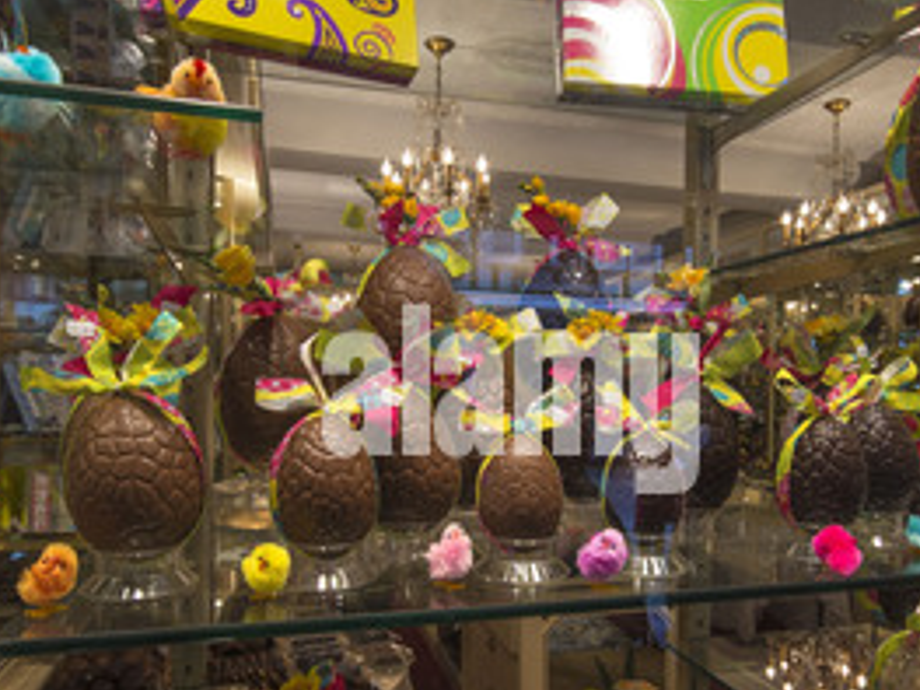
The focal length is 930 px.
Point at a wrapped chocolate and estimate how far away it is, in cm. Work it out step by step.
Location: (127, 425)
Endpoints: (113, 309), (141, 555)
Size in pixels = √((141 − 113)² + (555 − 309)²) = 248 px
Physical size ≈ 18.2 cm
Depth = focal length × physical size ÷ size in pixels = 930 × 18.2 ÷ 248 = 68.2 cm
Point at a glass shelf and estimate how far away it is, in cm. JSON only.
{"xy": [487, 597], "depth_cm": 75.4}
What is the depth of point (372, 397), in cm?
75.1
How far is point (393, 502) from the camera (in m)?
0.774
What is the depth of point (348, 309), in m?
0.867
